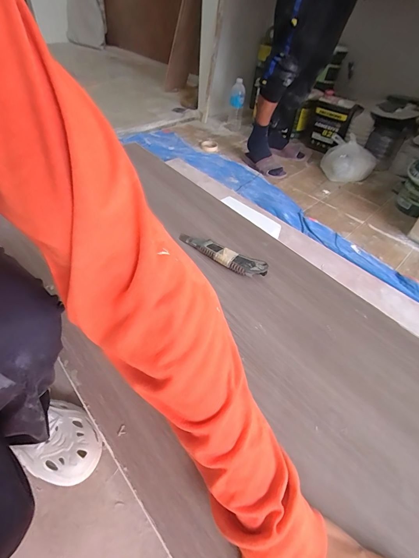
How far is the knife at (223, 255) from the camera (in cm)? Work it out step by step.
Edge pixels: (179, 237), (266, 274)
True size across the view ≈ 15.6 cm
Size in the image = √((266 - 179)² + (274 - 237)²) = 95 px
Focal length ≈ 300 px
Depth = focal length · true size / size in the image = 300 · 15.6 / 95 = 49.3 cm
